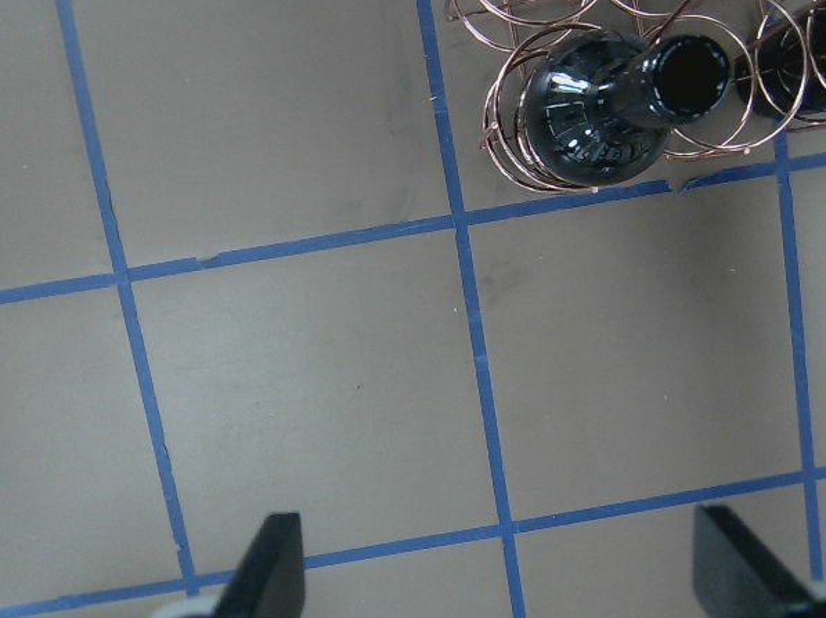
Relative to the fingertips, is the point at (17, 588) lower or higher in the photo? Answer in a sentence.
The point at (17, 588) is lower in the photo.
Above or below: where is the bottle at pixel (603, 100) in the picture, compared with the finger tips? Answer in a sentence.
The bottle at pixel (603, 100) appears above the finger tips in the picture.
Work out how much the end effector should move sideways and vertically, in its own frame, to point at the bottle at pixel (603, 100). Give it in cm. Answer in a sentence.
You'd move 5.3 cm right and 12.6 cm up.
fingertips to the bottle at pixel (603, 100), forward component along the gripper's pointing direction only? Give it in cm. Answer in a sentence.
It's 11.8 cm.
